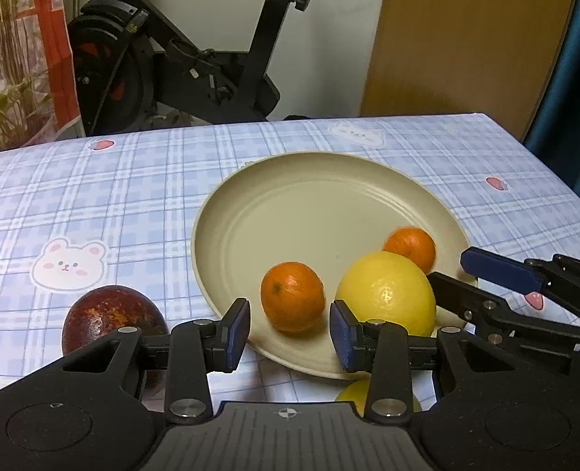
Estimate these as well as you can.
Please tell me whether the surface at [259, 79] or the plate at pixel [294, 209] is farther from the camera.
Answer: The surface at [259, 79].
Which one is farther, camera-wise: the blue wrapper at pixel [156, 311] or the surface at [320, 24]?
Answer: Not in the image.
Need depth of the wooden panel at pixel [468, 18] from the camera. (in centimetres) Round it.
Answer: 41 cm.
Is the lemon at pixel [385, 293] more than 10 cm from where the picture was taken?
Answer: Yes.
